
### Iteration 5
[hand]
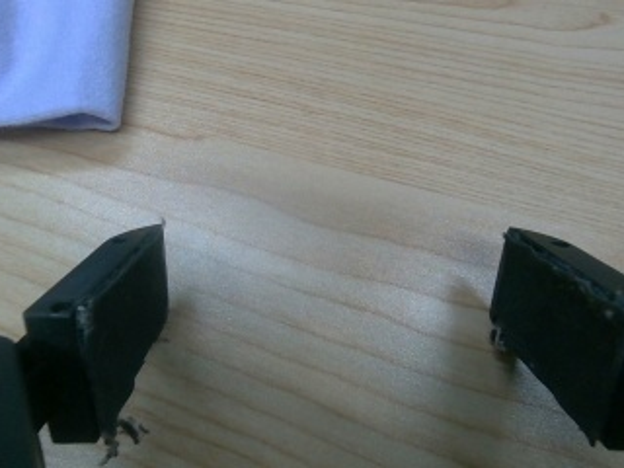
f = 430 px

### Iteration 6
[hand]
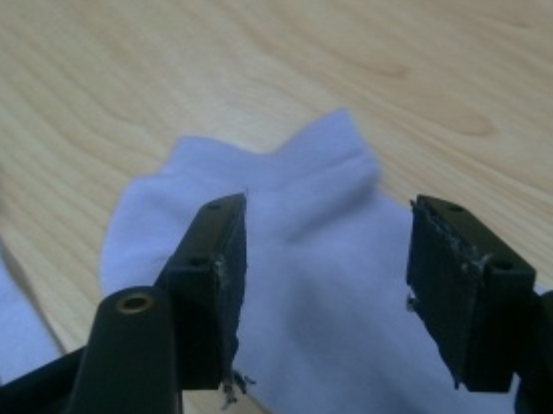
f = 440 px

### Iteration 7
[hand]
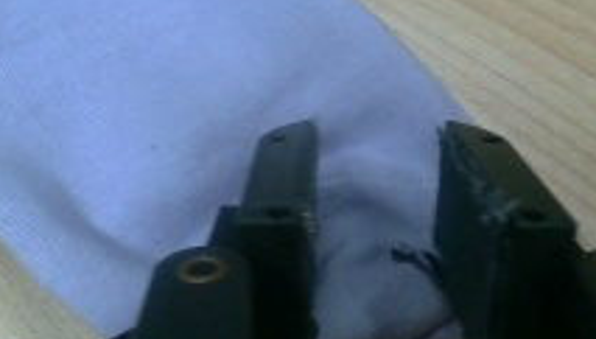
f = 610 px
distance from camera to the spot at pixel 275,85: 106 mm
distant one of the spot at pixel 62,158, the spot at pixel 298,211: the spot at pixel 62,158
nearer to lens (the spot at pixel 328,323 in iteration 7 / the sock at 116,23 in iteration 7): the spot at pixel 328,323 in iteration 7
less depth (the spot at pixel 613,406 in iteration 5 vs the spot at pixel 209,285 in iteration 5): the spot at pixel 613,406 in iteration 5
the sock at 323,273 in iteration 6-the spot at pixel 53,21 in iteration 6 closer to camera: the sock at 323,273 in iteration 6
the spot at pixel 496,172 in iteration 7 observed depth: 78 mm
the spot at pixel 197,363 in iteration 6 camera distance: 74 mm
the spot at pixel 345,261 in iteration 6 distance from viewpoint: 149 mm
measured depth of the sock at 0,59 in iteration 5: 121 mm
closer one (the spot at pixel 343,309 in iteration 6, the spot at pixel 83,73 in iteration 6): the spot at pixel 343,309 in iteration 6
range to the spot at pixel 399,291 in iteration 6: 145 mm
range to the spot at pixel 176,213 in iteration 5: 113 mm
